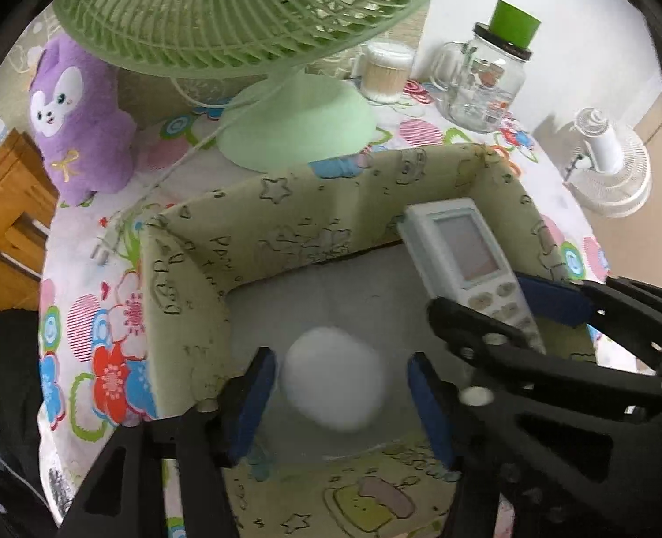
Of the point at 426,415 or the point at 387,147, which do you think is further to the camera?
the point at 387,147

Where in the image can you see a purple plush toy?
(78, 117)

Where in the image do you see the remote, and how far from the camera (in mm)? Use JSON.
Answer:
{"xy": [463, 254], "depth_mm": 116}

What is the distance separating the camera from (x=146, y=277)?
0.300 ft

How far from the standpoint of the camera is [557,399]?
47mm

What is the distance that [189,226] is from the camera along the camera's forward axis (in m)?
0.110

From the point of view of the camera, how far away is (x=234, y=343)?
0.523ft

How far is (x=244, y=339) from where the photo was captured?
6.42 inches

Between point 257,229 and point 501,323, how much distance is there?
0.365ft

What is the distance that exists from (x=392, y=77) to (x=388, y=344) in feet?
0.951

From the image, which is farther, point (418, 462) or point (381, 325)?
point (381, 325)

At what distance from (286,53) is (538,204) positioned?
0.979ft

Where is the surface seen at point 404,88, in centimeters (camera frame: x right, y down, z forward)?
(10.0, -25.5, 31.0)

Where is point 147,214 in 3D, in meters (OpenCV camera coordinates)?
(-0.177, -0.054, 0.214)

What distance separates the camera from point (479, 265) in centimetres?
11.4

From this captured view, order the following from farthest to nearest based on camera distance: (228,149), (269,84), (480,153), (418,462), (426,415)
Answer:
(228,149) > (269,84) > (480,153) > (418,462) > (426,415)

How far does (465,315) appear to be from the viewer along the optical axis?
94 millimetres

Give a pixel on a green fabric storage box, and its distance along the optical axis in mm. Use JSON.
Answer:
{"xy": [265, 223], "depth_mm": 124}

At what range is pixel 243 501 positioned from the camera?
0.273 ft

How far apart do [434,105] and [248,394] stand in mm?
380
